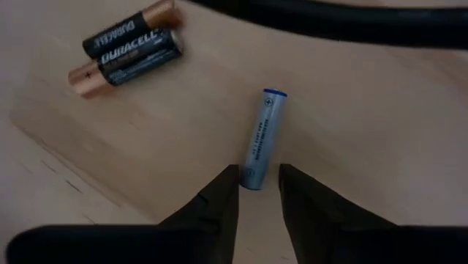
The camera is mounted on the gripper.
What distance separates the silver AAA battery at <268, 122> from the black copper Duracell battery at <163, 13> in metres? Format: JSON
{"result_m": 0.061}
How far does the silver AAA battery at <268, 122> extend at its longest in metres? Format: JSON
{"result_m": 0.043}
